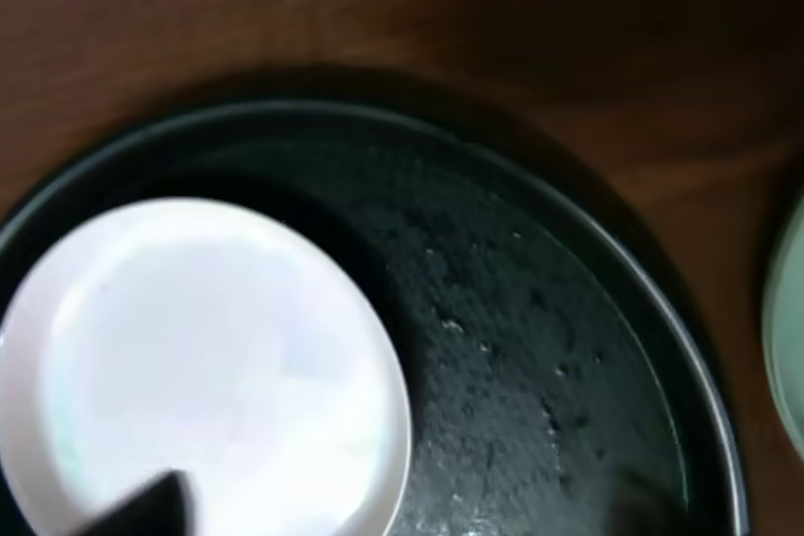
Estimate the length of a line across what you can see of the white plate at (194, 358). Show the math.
Actual size ≈ 19.6 cm
Edge pixels: (15, 298), (393, 516)
Size in pixels = √((393 − 15)² + (516 − 298)²) = 436 px
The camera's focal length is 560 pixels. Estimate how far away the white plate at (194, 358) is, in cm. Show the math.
Depth = focal length × actual size / size in pixels = 560 × 19.6 / 436 = 25.2 cm
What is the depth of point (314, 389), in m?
0.244
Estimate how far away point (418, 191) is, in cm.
22.5
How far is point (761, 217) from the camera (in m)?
0.210
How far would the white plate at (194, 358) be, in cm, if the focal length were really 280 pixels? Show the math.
Depth = focal length × actual size / size in pixels = 280 × 19.6 / 436 = 12.6 cm
